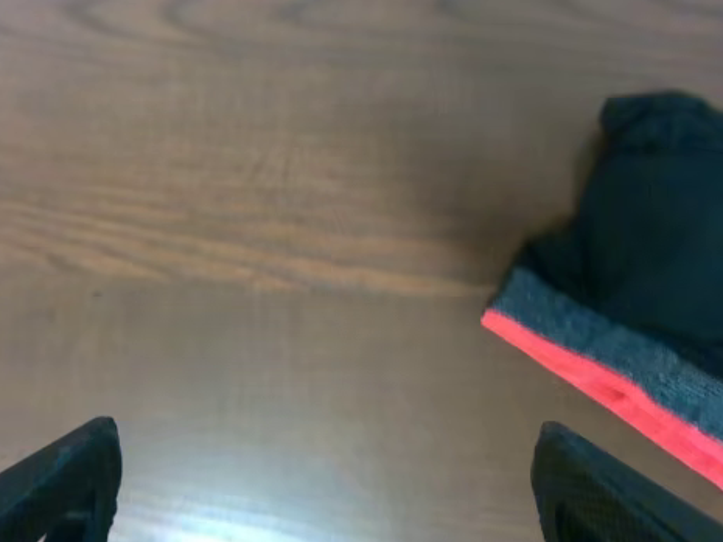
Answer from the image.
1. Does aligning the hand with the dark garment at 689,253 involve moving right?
yes
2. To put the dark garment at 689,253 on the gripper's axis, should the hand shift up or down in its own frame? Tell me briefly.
It's down in the gripper's frame.
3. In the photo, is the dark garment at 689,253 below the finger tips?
No.
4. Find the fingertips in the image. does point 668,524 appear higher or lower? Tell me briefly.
In the image, point 668,524 appears lower than the fingertips.
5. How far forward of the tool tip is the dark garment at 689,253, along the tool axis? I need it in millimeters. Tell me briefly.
I'd say 220 millimeters.
